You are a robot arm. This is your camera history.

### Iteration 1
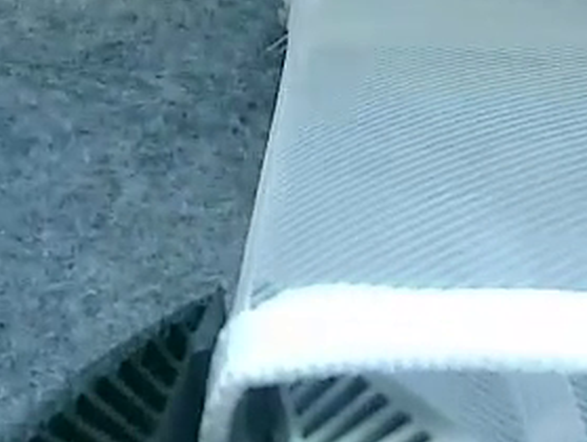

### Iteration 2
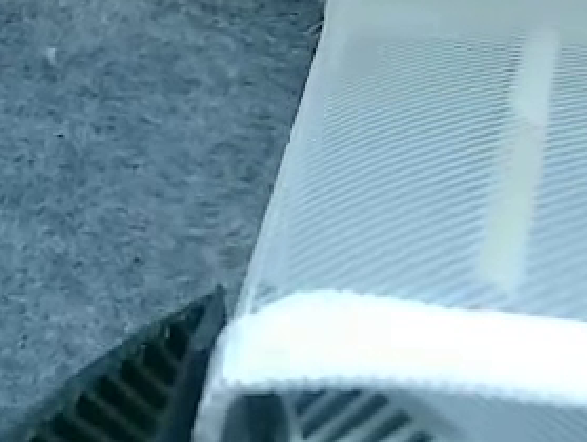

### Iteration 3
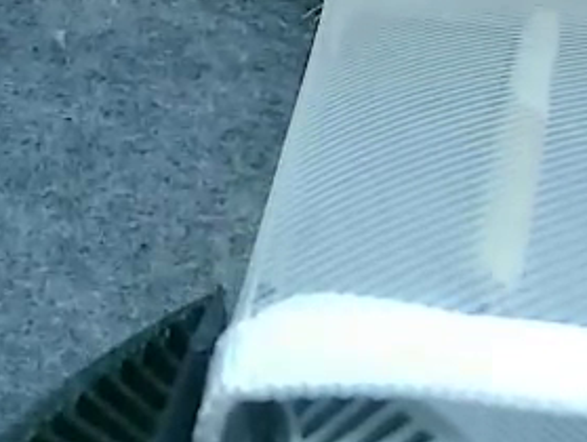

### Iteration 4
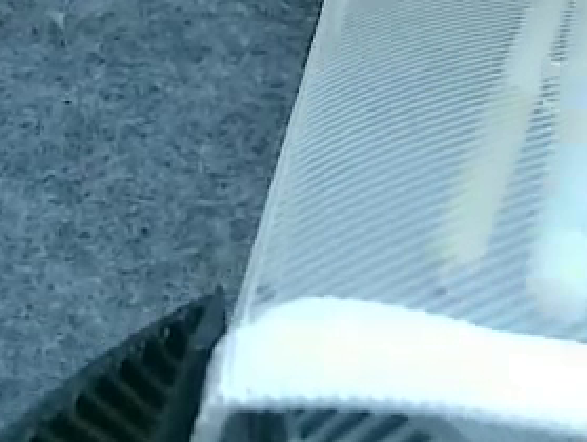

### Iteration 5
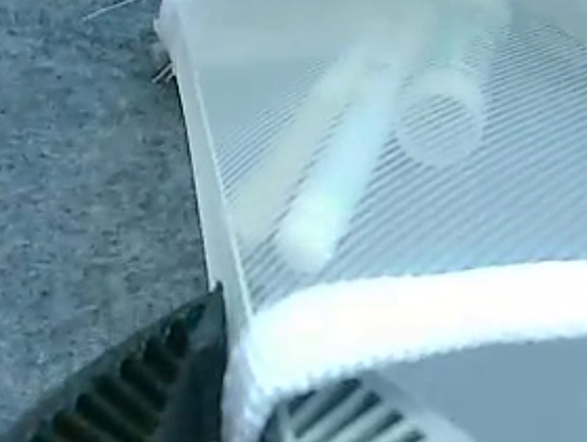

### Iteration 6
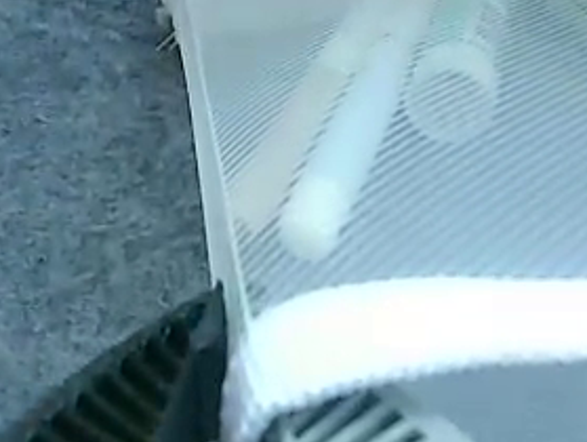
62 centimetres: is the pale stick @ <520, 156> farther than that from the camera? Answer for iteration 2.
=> no
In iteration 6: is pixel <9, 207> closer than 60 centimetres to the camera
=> yes
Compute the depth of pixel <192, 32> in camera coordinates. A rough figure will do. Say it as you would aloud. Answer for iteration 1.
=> thirty centimetres
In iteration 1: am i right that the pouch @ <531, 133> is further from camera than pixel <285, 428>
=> yes
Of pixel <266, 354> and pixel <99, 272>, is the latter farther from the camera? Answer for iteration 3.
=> yes
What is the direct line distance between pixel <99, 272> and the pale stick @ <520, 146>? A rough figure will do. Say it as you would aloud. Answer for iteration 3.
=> twelve centimetres
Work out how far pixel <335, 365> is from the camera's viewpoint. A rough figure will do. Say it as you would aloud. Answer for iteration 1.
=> eleven centimetres
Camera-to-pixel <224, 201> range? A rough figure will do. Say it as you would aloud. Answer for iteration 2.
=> twenty-eight centimetres
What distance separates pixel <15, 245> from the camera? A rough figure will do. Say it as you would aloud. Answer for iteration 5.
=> twenty-nine centimetres
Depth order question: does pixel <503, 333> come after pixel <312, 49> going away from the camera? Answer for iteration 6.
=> no
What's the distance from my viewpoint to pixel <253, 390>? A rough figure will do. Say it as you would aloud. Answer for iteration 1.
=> twelve centimetres
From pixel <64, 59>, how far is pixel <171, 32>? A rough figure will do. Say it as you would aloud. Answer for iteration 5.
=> four centimetres
